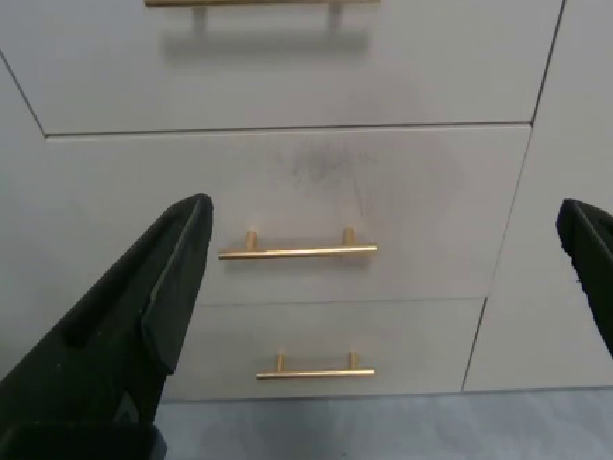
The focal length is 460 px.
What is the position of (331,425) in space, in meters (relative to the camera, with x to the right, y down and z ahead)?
(0.039, 0.307, 0.715)

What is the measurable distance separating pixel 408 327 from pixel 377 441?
0.826 feet

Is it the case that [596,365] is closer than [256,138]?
No

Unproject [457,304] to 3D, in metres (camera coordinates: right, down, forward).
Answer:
(0.173, 0.086, 0.507)

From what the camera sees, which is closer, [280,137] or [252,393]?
[280,137]

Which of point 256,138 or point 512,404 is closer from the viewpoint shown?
point 256,138

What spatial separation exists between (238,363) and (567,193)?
45.0 centimetres

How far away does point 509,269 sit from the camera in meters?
0.46

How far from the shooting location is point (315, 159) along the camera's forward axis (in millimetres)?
370

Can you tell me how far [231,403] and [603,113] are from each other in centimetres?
68.3

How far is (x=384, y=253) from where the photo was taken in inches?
17.68

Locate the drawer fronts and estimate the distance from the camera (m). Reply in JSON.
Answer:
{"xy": [288, 208], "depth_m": 0.410}

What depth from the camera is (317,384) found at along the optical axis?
2.251ft

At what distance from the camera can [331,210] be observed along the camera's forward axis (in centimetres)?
40.9

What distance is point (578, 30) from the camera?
27.9cm

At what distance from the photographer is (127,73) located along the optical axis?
32.6 centimetres

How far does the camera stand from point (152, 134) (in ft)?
1.19

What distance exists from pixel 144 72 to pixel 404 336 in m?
0.41
